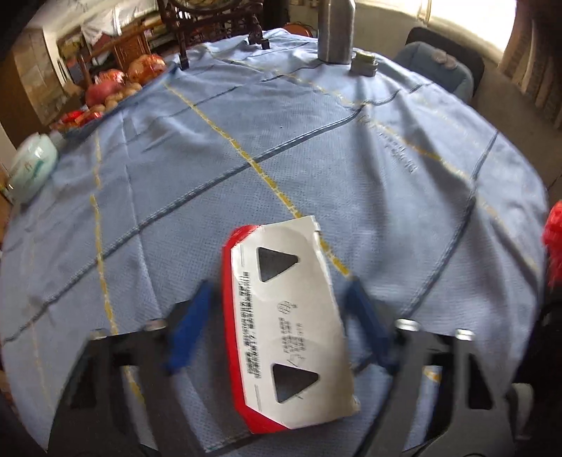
[INFO] shallower of the spot at [191, 151] and the spot at [131, 118]: spot at [191, 151]
[INFO] further back: the spot at [179, 226] or the blue tablecloth near [281, 158]: blue tablecloth near [281, 158]
[INFO] the spot at [370, 268] → the spot at [131, 118] length (cm): 38.1
[INFO] camera range to the spot at [288, 397] (cm): 7.3
[INFO] depth reading for the spot at [363, 101] (cm): 23.3
[INFO] d(the spot at [288, 397], the blue tablecloth near [281, 158]) (cm): 16.9
[INFO] nearer of the spot at [244, 298] and the spot at [370, 268]: spot at [244, 298]
[INFO] measured distance the spot at [244, 298] to the spot at [179, 226] (cm): 8.1
